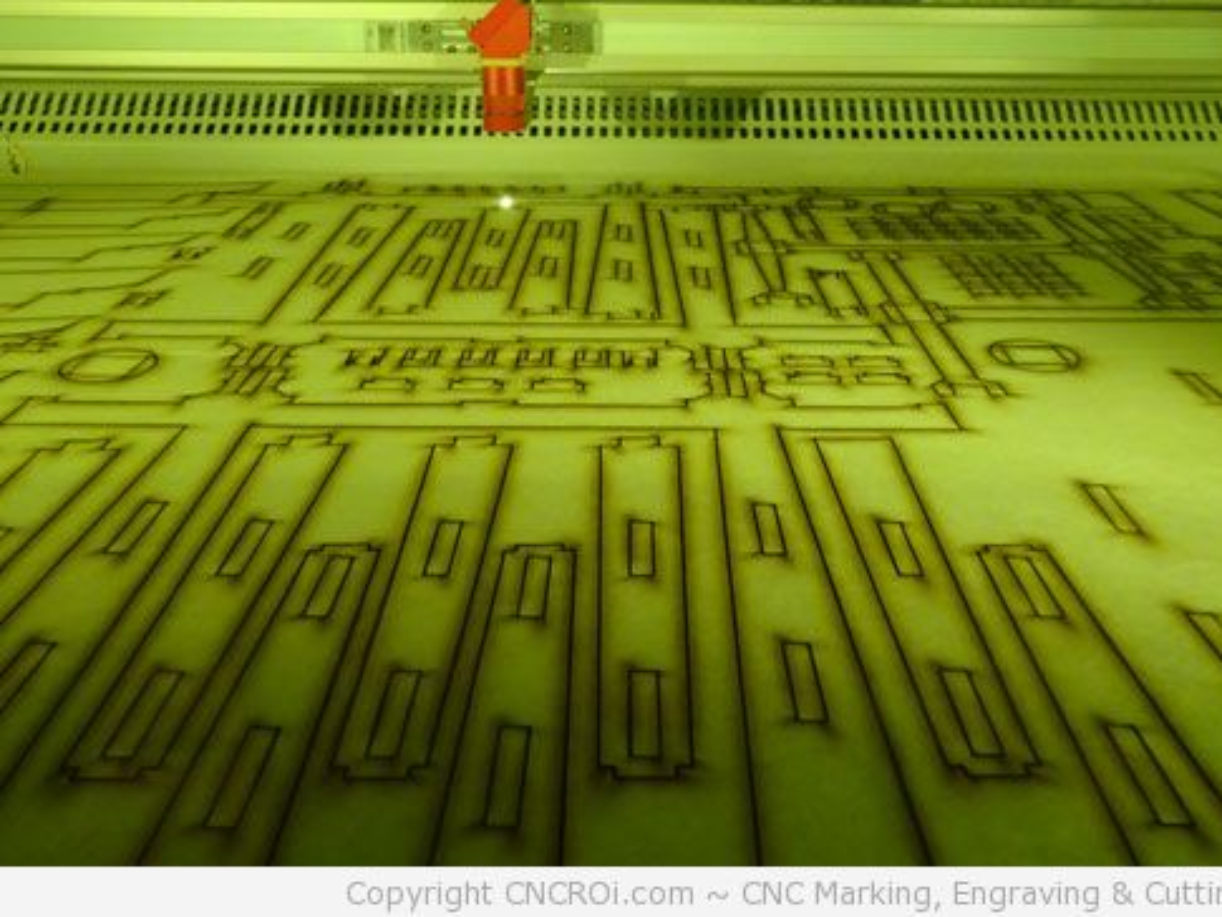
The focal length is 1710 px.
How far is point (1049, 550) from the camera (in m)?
0.795
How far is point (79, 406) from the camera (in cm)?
94.5
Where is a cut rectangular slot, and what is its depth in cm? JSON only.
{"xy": [243, 777], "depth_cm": 63.9}
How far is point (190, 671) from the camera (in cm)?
69.9
